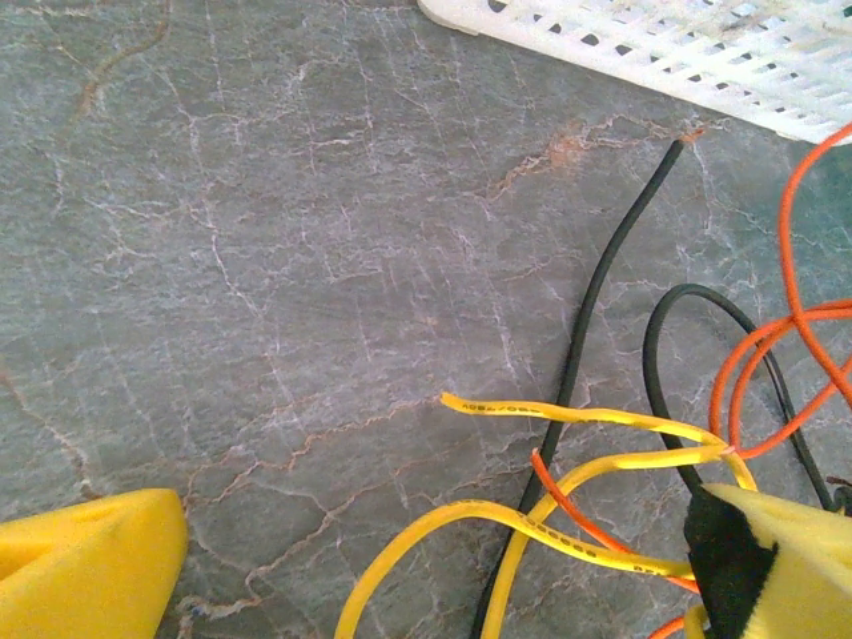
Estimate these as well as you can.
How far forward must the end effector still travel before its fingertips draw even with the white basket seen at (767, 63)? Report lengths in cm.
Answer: ~9.7 cm
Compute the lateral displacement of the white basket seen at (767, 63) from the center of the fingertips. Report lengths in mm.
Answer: right: 96 mm
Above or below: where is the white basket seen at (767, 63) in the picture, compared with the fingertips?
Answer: above
